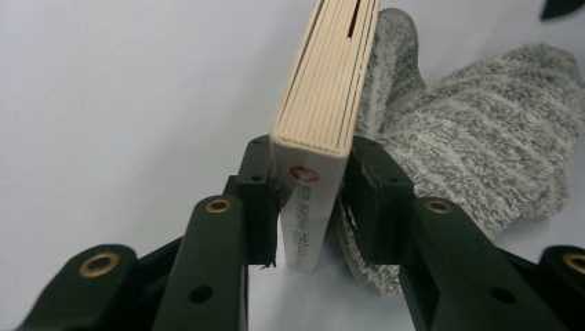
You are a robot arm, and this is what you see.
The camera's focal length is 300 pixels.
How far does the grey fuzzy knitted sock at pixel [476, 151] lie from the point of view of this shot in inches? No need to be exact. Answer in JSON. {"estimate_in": 5}
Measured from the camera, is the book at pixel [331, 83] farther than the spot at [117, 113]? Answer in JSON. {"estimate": false}
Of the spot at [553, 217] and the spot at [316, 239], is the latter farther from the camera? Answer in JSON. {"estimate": false}
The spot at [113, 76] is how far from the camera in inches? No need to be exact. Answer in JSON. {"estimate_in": 9}
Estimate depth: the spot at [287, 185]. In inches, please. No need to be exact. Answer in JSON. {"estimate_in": 3}
